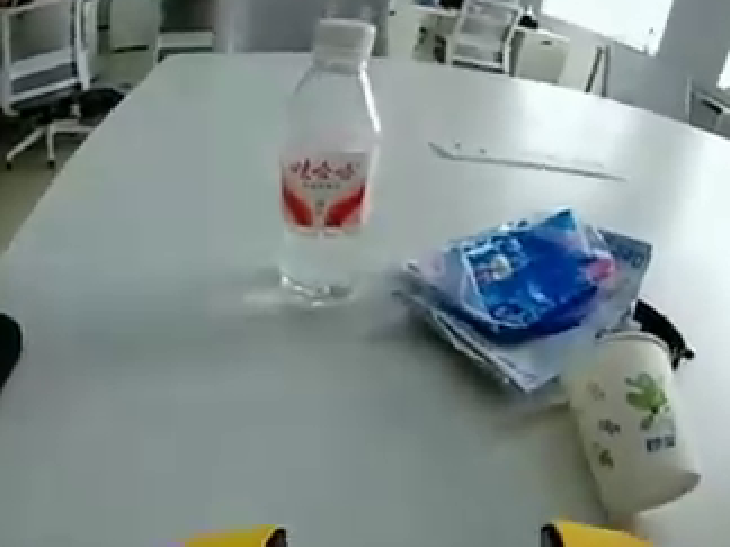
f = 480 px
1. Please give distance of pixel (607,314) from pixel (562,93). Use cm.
96.6 cm.
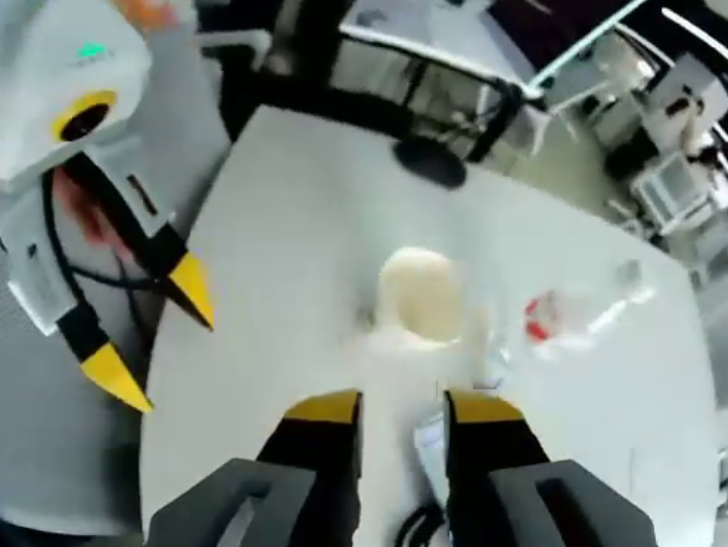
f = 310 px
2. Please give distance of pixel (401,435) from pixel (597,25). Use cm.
46.6 cm.
